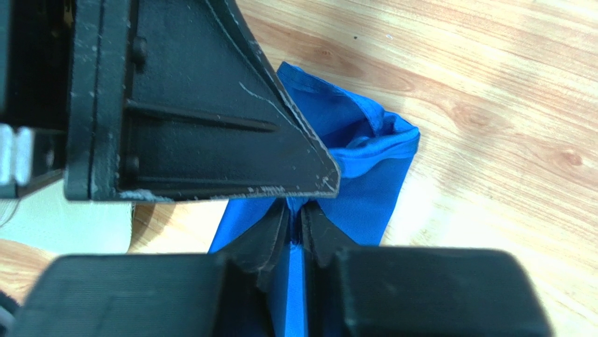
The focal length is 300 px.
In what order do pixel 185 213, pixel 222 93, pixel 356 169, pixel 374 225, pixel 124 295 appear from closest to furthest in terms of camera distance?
pixel 124 295, pixel 222 93, pixel 356 169, pixel 374 225, pixel 185 213

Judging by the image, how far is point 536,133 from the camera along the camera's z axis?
148 millimetres

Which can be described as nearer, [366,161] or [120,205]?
[366,161]

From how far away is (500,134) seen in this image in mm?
152

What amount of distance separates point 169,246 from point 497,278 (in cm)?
21.0

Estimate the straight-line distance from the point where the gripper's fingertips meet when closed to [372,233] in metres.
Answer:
0.052

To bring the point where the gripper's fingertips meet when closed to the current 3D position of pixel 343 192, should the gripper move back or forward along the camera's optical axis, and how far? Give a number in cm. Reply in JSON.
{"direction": "forward", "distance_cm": 2.0}

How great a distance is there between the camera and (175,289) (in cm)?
3.2

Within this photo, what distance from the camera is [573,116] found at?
0.473ft

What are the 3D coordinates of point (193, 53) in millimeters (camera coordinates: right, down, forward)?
(-29, -33, 86)

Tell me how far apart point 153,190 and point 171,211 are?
0.140 meters

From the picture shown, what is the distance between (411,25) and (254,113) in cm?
11.3

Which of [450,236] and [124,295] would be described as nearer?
[124,295]

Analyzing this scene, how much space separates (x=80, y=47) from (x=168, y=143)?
1.18 inches

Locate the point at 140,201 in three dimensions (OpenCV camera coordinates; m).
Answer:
(-0.039, 0.009, 0.075)

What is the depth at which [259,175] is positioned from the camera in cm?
10.2

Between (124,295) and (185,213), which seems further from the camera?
(185,213)

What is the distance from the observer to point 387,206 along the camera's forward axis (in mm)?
166

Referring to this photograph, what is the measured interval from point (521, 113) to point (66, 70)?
0.616ft

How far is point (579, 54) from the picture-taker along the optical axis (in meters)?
0.142

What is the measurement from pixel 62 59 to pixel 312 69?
0.124 metres

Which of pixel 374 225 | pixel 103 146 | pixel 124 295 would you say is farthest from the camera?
pixel 374 225

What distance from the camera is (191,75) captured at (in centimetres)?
8.7

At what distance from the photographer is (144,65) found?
8.0 centimetres

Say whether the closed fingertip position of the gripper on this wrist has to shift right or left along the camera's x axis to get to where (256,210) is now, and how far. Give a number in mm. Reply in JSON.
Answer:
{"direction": "left", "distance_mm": 22}

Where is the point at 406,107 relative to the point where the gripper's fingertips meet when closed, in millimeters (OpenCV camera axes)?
(61, -50, 14)

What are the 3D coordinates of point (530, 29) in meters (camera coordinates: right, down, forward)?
(0.116, -0.068, 0.146)
